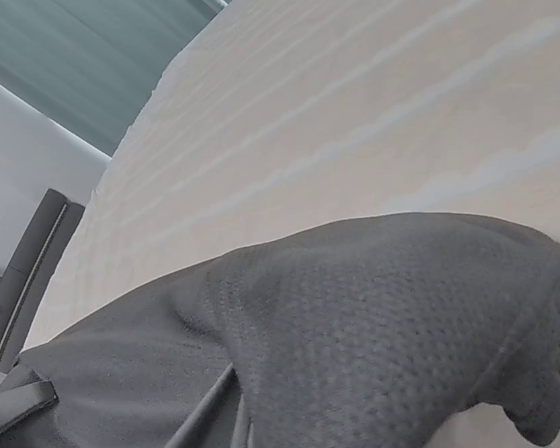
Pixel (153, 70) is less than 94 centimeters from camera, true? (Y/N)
N
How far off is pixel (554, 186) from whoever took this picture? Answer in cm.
About 12.4 centimeters
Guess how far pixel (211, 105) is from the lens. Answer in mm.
About 541 millimeters
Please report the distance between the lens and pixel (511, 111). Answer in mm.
About 153 millimeters
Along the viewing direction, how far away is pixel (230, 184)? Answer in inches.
About 13.7 inches
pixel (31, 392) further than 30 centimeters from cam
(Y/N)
N
